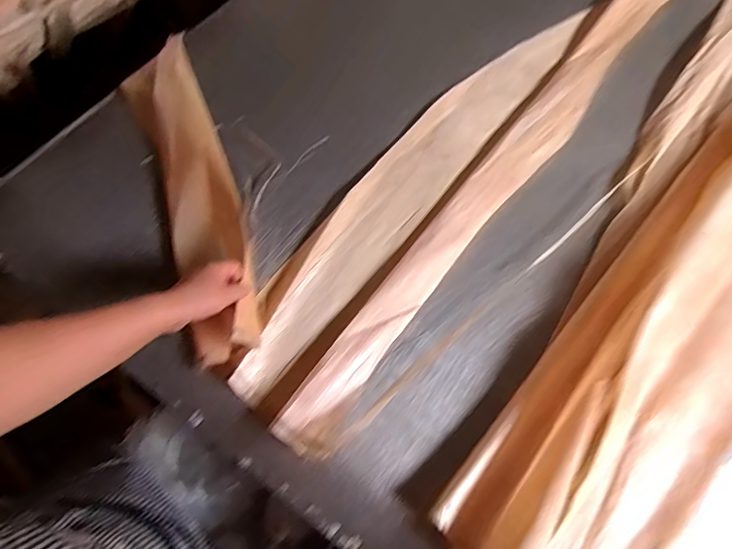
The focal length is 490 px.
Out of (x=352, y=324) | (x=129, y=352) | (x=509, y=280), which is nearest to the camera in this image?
(x=129, y=352)

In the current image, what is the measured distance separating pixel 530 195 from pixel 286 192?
0.392 m

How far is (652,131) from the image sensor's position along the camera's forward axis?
0.890 m

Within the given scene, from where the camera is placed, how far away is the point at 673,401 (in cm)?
65.1

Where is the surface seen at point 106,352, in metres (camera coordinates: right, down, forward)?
(-0.240, 0.072, 0.442)

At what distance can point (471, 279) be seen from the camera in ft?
2.381

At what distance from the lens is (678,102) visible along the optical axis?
3.036ft

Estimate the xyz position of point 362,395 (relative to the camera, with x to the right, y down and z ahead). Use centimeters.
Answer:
(-0.6, 15.6, 63.2)

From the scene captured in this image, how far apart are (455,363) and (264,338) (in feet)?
0.853

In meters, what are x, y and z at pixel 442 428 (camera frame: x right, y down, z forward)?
(0.098, 0.199, 0.635)

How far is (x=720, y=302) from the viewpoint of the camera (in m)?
0.718

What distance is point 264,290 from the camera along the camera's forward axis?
0.687 meters

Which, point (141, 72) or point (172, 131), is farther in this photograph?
point (141, 72)

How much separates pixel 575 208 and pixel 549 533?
0.494m

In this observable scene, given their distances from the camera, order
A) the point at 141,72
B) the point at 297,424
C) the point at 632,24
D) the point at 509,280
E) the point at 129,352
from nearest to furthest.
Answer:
the point at 129,352 < the point at 297,424 < the point at 509,280 < the point at 141,72 < the point at 632,24

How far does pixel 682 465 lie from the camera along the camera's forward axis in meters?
0.625

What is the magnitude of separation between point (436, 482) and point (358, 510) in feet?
0.331

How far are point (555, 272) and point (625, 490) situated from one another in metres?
0.303

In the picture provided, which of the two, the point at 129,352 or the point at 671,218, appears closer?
the point at 129,352

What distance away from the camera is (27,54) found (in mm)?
1407

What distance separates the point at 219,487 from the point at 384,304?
14.50 inches

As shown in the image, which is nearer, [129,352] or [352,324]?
[129,352]

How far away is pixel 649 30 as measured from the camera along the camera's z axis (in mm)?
1038
